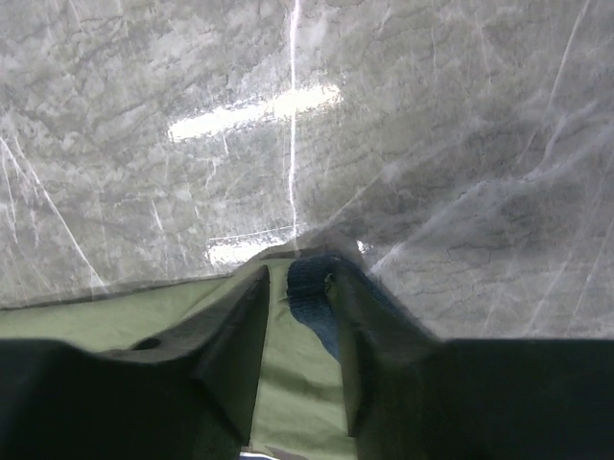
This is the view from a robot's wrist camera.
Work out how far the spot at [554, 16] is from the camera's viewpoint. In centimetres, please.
11.8 cm, roughly.
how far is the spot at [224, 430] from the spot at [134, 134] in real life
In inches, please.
Just about 5.8 in.
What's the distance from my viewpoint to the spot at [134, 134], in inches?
Roughly 7.0 in from the viewpoint.
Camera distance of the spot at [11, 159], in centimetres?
I'd estimate 20.6 cm.
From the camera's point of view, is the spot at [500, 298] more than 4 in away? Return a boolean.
true
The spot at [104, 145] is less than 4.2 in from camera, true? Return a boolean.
false
